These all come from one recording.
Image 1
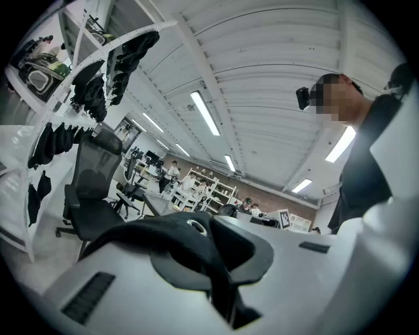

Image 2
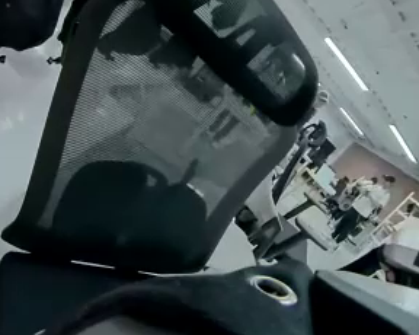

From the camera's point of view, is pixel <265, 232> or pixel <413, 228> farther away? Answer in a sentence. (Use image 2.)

My answer is pixel <413, 228>.

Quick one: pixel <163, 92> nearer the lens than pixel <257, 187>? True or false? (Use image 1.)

True.

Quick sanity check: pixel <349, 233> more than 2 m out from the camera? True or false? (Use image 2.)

True.

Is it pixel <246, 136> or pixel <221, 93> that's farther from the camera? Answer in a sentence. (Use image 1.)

That's pixel <246, 136>.

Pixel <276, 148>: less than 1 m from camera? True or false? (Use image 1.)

False.

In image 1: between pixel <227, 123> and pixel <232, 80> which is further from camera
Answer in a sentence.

Pixel <227, 123>, it's more distant.

